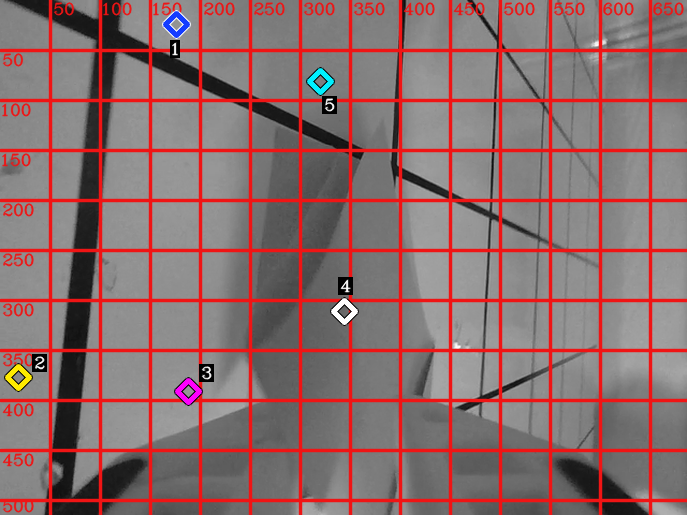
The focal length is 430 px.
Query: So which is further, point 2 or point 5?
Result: point 5
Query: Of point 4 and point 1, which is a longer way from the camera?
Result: point 4
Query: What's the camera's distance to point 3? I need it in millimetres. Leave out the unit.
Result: 92
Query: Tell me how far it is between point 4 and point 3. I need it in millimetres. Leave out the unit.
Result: 53
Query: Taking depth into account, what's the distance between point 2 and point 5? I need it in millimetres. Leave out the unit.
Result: 101
